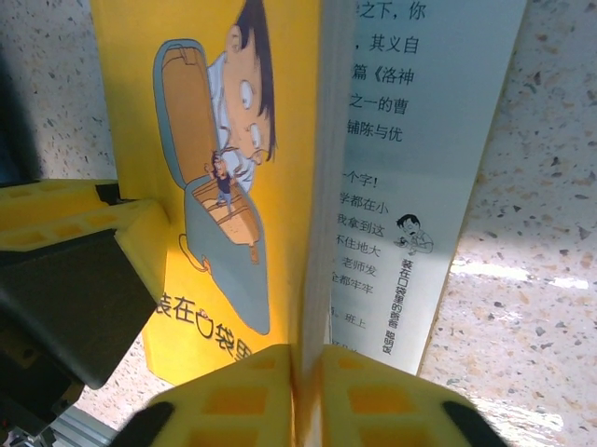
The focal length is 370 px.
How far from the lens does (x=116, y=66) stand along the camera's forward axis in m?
0.138

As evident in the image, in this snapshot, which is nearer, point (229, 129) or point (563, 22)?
point (563, 22)

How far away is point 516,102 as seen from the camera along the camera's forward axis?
95mm

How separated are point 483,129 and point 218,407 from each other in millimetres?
96

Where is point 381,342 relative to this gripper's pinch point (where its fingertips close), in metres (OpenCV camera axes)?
(0.031, 0.011, 0.050)

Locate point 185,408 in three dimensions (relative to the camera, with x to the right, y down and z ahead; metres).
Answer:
(-0.019, 0.031, 0.061)

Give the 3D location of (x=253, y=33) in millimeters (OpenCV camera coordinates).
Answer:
(-13, -55, 102)

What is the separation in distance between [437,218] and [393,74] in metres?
0.046

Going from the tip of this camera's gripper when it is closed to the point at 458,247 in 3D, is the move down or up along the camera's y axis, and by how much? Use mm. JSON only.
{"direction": "up", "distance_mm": 28}

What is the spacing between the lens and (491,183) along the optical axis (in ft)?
0.343

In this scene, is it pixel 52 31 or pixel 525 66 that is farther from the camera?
pixel 52 31

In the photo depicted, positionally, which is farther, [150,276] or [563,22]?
[150,276]

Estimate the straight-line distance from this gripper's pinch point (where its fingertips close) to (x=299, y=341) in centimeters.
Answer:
1.3

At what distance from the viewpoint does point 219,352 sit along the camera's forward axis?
17.1 centimetres

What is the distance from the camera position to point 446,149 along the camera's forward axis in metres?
0.107

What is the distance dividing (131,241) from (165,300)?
0.061m

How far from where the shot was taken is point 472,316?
0.122 m

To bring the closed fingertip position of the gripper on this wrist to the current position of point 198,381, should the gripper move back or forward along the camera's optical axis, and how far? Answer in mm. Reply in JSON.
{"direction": "back", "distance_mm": 23}

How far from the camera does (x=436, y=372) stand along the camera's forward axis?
13.7 cm

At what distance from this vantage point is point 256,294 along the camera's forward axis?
0.142 metres

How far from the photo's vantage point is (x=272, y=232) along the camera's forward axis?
0.396 ft

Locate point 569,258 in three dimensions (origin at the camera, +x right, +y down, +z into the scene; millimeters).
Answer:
(76, 9, 102)

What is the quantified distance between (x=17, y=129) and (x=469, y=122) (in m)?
0.240

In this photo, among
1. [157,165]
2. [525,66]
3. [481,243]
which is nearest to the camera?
[525,66]

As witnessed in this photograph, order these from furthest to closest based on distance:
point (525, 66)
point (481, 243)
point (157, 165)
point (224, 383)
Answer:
1. point (157, 165)
2. point (481, 243)
3. point (525, 66)
4. point (224, 383)

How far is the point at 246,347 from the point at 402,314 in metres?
0.068

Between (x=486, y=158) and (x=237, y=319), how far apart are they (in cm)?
11.2
